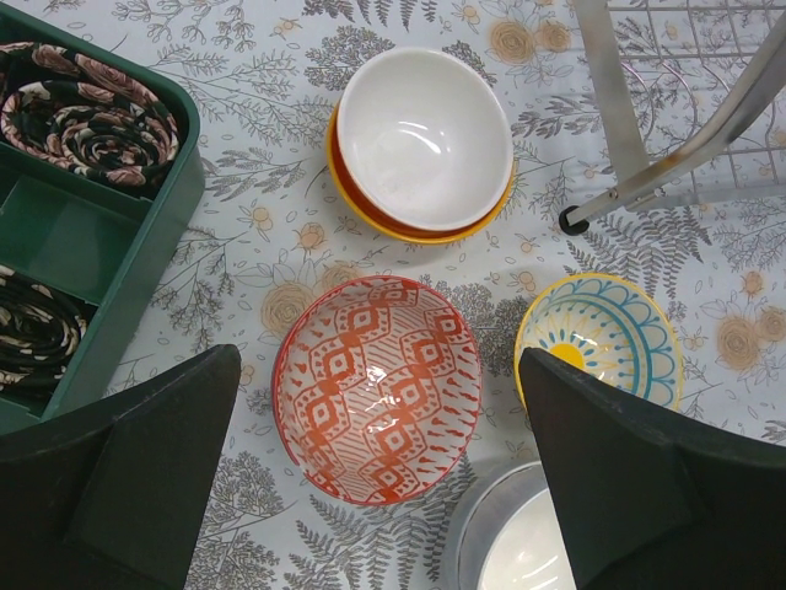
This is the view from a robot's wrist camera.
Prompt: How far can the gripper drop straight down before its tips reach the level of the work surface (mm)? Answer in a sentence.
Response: The fingertips are 187 millimeters off the work surface.

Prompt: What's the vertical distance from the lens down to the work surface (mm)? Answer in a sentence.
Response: The lens's height over the work surface is 335 millimeters.

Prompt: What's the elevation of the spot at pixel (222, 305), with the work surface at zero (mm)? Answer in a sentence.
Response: Measured up from the work surface, the spot at pixel (222, 305) is at 0 millimeters.

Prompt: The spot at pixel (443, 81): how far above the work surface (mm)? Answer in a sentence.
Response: The spot at pixel (443, 81) is 59 millimeters above the work surface.

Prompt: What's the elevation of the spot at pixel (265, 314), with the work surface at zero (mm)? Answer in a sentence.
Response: Measured up from the work surface, the spot at pixel (265, 314) is at 0 millimeters.

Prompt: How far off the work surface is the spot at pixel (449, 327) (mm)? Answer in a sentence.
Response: Measured up from the work surface, the spot at pixel (449, 327) is at 74 millimeters.

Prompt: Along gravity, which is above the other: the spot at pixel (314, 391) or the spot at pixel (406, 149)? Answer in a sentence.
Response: The one that's higher is the spot at pixel (314, 391).

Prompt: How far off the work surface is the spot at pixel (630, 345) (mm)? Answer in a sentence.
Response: Measured up from the work surface, the spot at pixel (630, 345) is at 29 millimeters.

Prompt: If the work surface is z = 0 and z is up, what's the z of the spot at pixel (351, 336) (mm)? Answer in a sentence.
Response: Relative to the work surface, the height of the spot at pixel (351, 336) is 50 millimeters.

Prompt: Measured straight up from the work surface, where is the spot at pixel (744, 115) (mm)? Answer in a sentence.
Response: Relative to the work surface, the height of the spot at pixel (744, 115) is 157 millimeters.

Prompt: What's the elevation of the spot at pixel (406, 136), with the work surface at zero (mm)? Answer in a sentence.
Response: The spot at pixel (406, 136) is 26 millimeters above the work surface.

